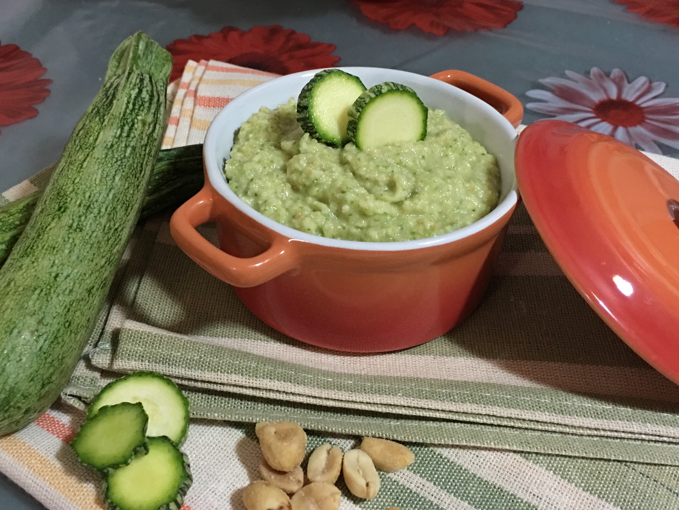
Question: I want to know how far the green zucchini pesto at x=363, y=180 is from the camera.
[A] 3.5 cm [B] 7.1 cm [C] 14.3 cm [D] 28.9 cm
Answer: [D]

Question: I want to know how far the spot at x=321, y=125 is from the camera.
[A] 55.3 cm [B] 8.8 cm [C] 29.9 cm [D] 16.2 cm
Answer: [C]

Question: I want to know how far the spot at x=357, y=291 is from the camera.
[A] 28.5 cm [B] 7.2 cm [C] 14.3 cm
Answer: [A]

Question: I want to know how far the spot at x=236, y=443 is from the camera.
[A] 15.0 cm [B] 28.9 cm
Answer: [B]

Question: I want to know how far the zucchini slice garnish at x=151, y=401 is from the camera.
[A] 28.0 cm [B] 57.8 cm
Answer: [A]

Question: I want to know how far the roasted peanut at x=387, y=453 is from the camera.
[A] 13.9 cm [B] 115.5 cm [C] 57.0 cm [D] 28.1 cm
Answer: [D]

